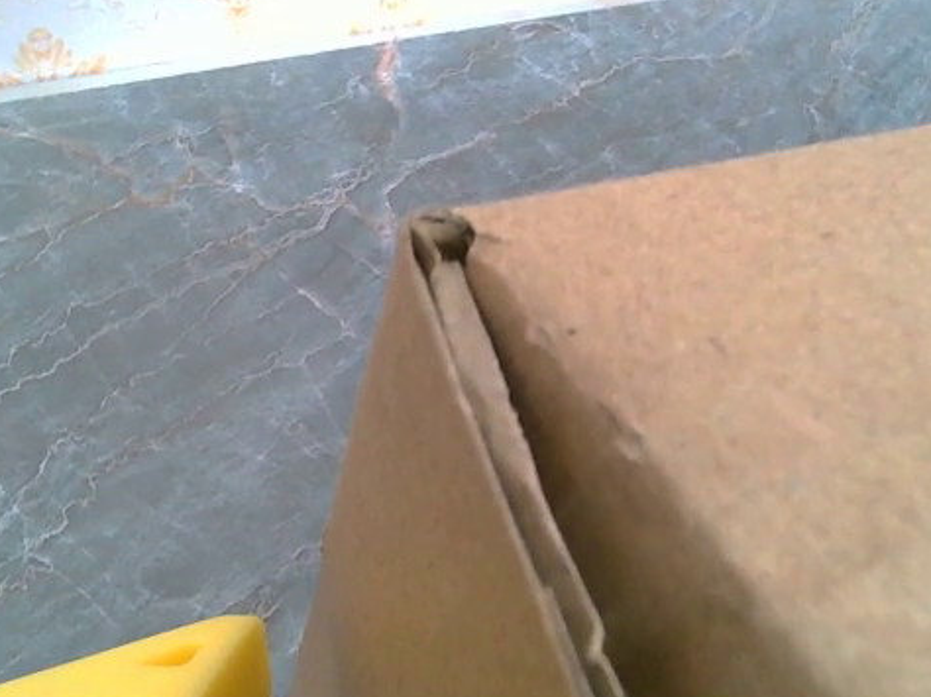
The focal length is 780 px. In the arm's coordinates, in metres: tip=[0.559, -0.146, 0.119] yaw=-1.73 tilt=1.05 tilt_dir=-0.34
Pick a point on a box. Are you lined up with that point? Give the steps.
Box: pixel (702, 533)
Going straight down, the gripper lands at: (446, 652)
Error right in the image ≈ 0.004 m
Error up in the image ≈ -0.002 m
Image right, in the arm's axes = (cos(yaw), sin(yaw)) = (cos(-1.73), sin(-1.73)) = (-0.159, -0.987)
Image up, in the arm's axes = (-sin(yaw), cos(yaw)) = (0.987, -0.159)
Move = error right * image right + error up * image up = 0.004 * (-0.159, -0.987) + (-0.002) * (0.987, -0.159) = (-0.003, -0.004) m
New position = tip + move = (0.559, -0.146) + (-0.003, -0.004) = (0.556, -0.150) m
Distance to move = sqrt((-0.003)^2 + (-0.004)^2) = 0.005 m
Lined up (within 0.02 m)? 0.005 < 0.02, so yes
